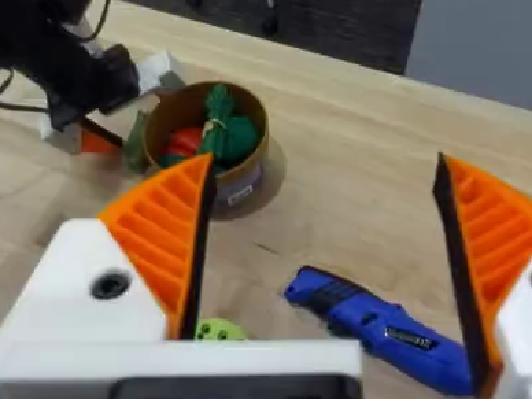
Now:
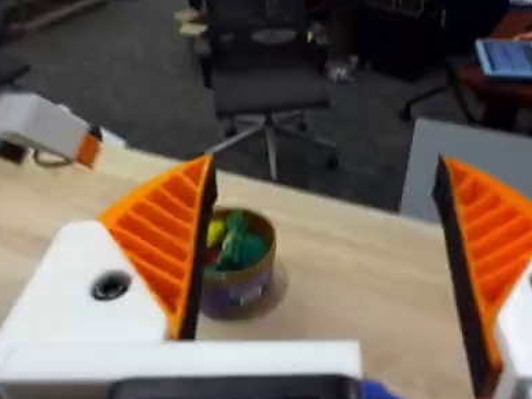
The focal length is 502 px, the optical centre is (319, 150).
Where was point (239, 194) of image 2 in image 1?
[224, 54]
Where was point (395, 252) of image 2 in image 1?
[413, 131]
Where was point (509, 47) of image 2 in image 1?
out of view
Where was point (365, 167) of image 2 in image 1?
out of view
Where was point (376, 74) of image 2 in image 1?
out of view
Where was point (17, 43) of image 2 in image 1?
out of view
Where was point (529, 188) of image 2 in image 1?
out of view
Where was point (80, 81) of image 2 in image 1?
out of view
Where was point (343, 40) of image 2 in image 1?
out of view
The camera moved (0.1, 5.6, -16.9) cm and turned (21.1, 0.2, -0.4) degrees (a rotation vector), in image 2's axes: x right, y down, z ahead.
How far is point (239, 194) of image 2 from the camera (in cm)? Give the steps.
Same point in image 1: (224, 54)
Lens distortion: small
With the camera's turn undone = (224, 54) rotated by (-21.1, -0.2, 0.4) degrees = (222, 240)
Shift in y = 240 - 194 = 46 px
Pixels from centre = 240 - 150 = 90 px
Depth = (focal length · move down - pixels from centre · move ahead) / shift = (502 · 5.6 - 90 · (-16.9)) / 46 = (2811.2 - (-1521)) / 46 = 4332.2 / 46 = 94.2 cm
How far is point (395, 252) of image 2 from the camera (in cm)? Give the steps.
Same point in image 1: (413, 131)
Lens distortion: small
With the camera's turn undone = (413, 131) rotated by (-21.1, -0.2, 0.4) degrees = (416, 323)
Shift in y = 323 - 252 = 71 px
Pixels from centre = 323 - 150 = 173 px
Depth = (focal length · move down - pixels from centre · move ahead) / shift = (502 · 5.6 - 173 · (-16.9)) / 71 = (2811.2 - (-2923.7)) / 71 = 5734.9 / 71 = 80.8 cm
